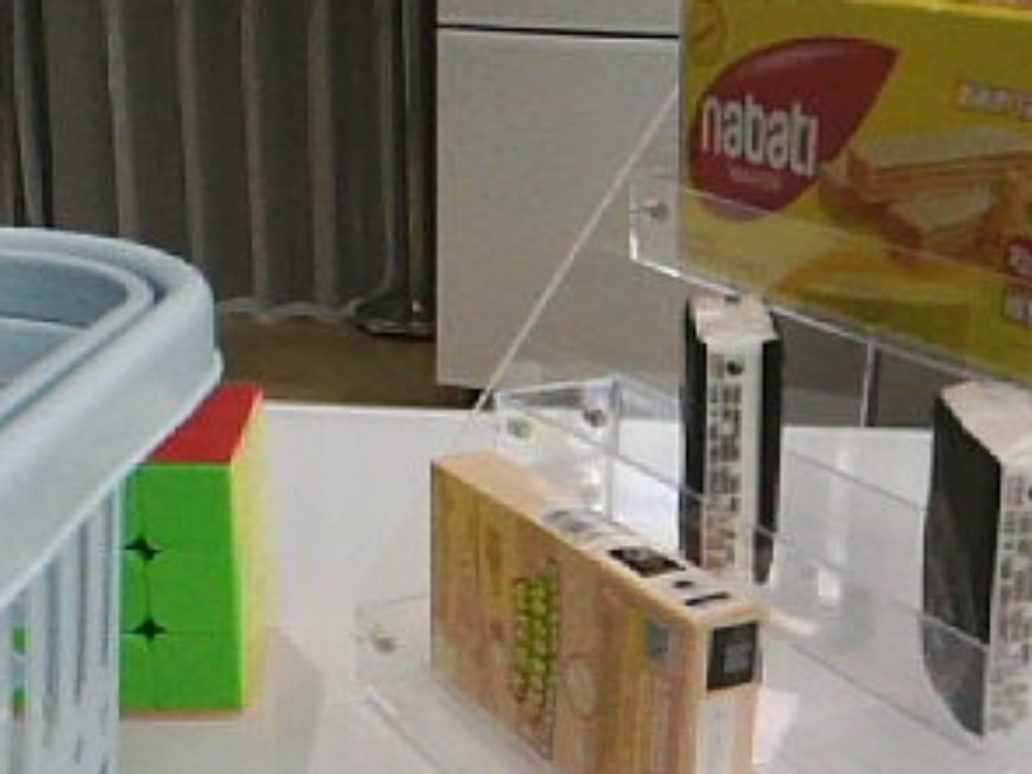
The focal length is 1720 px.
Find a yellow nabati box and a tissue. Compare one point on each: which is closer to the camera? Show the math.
Yellow nabati box: at (963, 145), depth ~ 45.9 cm
Tissue: at (1009, 562), depth ~ 39.5 cm
Comparison: 39.5 < 45.9
Answer: tissue
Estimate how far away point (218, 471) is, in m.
0.543
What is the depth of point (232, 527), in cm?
55.3
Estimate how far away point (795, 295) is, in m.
0.531
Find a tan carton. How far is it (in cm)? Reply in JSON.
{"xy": [596, 653], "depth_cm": 49.4}
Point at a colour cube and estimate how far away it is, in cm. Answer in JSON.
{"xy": [201, 548], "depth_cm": 55.4}
